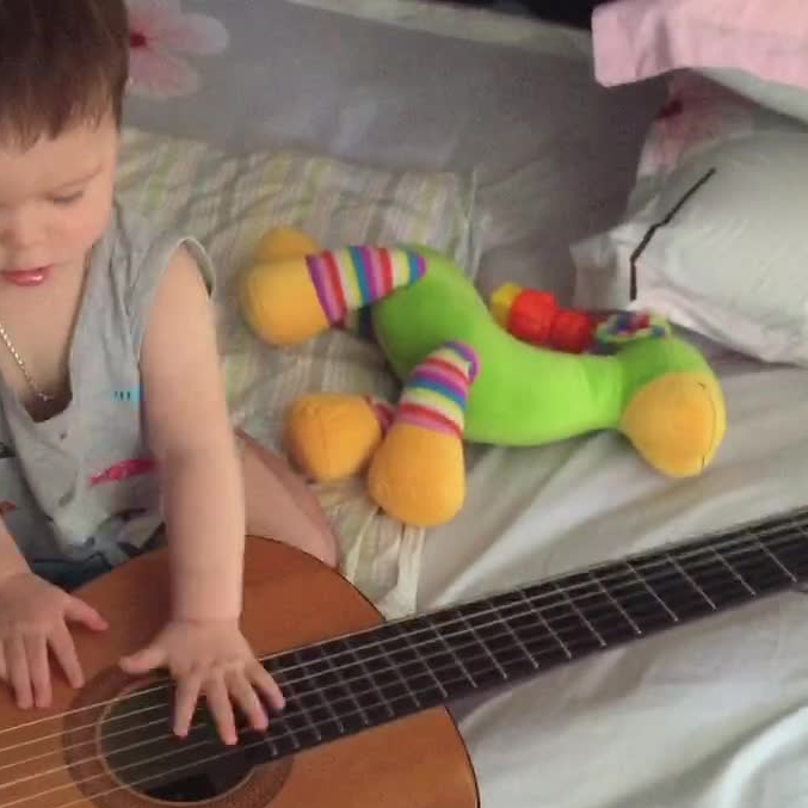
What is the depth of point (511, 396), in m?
1.059
